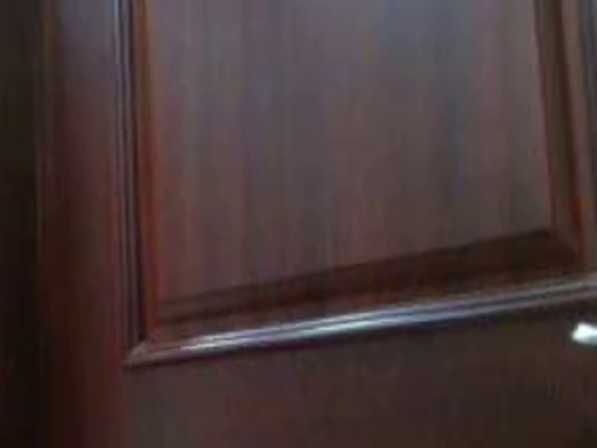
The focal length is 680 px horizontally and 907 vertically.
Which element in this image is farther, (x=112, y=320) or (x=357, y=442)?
(x=112, y=320)

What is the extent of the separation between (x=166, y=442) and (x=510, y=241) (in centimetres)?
33.8

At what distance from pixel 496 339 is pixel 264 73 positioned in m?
0.274

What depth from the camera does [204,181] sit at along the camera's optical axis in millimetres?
661

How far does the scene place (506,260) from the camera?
1.767 feet

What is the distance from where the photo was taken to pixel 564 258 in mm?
523

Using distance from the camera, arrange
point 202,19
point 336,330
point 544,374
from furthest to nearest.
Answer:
point 202,19
point 336,330
point 544,374

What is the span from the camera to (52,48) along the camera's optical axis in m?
0.768

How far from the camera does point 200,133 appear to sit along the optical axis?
2.192 ft

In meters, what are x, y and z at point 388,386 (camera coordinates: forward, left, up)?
(0.561, -0.072, -0.099)

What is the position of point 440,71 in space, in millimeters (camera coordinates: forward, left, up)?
(577, -111, 92)

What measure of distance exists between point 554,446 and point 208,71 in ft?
1.298

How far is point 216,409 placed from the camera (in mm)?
623

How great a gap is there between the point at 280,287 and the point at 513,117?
8.41 inches

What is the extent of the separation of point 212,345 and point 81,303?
170 mm

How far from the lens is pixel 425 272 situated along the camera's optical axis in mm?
562

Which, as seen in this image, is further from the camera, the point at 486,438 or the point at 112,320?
the point at 112,320

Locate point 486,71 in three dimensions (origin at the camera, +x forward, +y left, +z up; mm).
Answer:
(562, -143, 88)

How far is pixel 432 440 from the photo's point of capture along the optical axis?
1.778ft

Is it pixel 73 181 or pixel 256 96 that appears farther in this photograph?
pixel 73 181

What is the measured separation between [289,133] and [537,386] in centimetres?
26.2

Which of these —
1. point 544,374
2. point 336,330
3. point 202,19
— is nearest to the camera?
point 544,374

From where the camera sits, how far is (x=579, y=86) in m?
0.533
